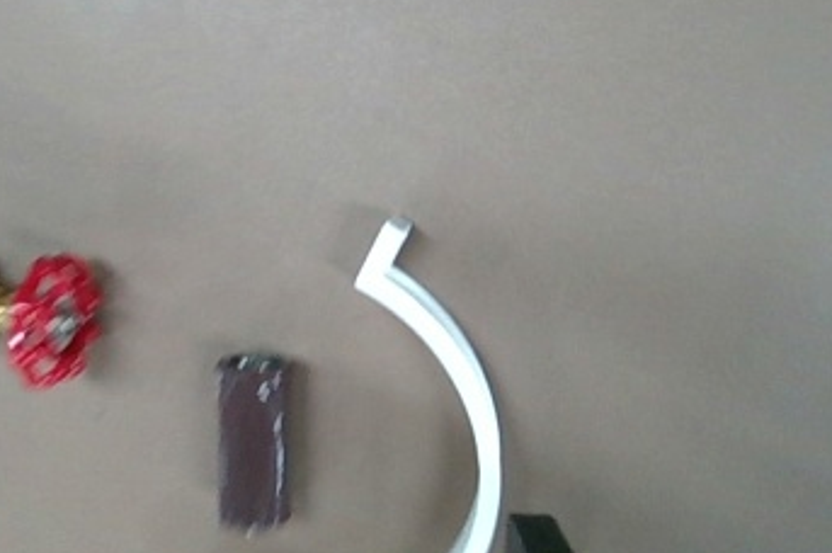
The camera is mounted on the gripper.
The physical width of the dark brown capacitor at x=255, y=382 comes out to 1 in.
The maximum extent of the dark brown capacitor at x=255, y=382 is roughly 3 in.
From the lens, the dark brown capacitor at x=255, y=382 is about 14 in away.
